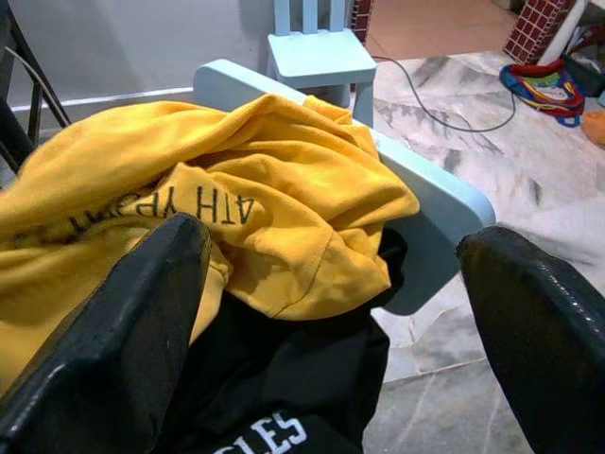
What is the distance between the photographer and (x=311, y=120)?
0.302 meters

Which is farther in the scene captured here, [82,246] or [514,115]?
[514,115]

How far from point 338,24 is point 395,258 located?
1.125m

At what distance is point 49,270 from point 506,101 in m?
1.652

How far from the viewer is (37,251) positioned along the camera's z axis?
9.37 inches

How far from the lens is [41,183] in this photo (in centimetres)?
23.3

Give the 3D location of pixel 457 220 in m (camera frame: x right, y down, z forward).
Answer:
(0.135, -0.004, 0.330)

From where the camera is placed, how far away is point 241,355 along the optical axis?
267 mm

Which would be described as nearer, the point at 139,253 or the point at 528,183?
the point at 139,253

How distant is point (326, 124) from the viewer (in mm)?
307

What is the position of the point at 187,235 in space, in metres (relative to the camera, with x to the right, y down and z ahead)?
(-0.025, 0.002, 0.086)

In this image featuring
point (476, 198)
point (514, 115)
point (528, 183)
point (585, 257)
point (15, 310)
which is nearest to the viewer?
point (15, 310)

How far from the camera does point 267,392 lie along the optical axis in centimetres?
24.9

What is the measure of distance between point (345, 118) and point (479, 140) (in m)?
1.167

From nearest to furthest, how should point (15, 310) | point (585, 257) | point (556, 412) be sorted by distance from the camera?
1. point (556, 412)
2. point (15, 310)
3. point (585, 257)

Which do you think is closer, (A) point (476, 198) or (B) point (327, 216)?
(B) point (327, 216)

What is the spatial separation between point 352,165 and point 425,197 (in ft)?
0.301

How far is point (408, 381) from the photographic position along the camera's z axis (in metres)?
0.840

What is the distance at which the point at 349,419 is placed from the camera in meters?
0.261

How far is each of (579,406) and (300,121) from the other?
0.872 ft

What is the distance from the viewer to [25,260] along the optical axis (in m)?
0.235

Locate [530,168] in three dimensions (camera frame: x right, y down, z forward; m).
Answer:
(0.762, -0.186, 1.265)

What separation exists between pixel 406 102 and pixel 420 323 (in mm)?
869
